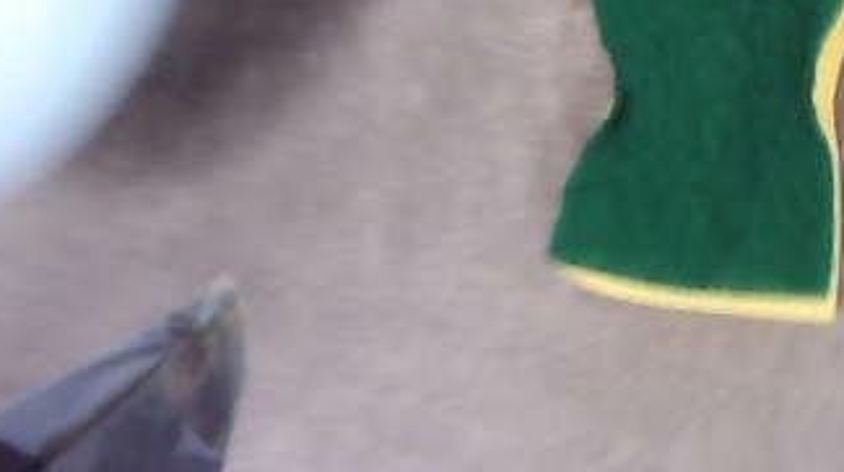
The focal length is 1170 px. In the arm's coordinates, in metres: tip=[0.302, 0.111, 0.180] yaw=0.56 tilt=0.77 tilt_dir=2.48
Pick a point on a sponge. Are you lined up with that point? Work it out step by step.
Sponge: at (702, 203)
Going straight down, the gripper lands at: (812, 454)
Offset right in the image ≈ -0.017 m
Offset up in the image ≈ 0.052 m
Image right, in the arm's axes = (cos(yaw), sin(yaw)) = (cos(0.56), sin(0.56)) = (0.847, 0.531)
Image up, in the arm's axes = (-sin(yaw), cos(yaw)) = (-0.531, 0.847)
Move = offset right · image right + offset up · image up = -0.017 · (0.847, 0.531) + 0.052 · (-0.531, 0.847) = (-0.042, 0.035) m
Goal = tip + move = (0.302, 0.111) + (-0.042, 0.035) = (0.260, 0.146) m
Length of the move = √((-0.042)² + 0.035²) = 0.055 m
Lined up (within 0.02 m)? 0.055 ≥ 0.02, so no
